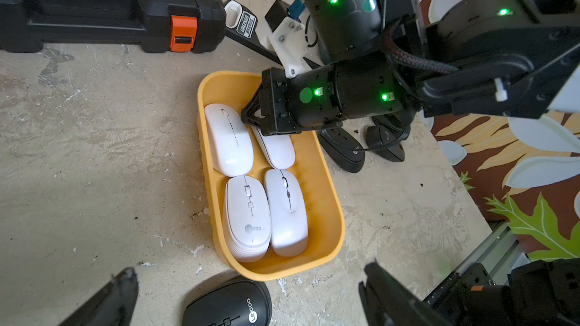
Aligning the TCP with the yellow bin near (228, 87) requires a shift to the left.
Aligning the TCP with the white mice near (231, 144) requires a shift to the left.
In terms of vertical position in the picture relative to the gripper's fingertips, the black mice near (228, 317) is further down.
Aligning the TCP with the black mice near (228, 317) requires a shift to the left.
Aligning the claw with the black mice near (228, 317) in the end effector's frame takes 3 centimetres left and 16 centimetres down.
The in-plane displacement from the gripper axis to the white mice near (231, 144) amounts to 3 centimetres left and 5 centimetres down.
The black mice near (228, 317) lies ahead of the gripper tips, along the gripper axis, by 7 centimetres.
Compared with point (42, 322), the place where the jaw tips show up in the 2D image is higher.
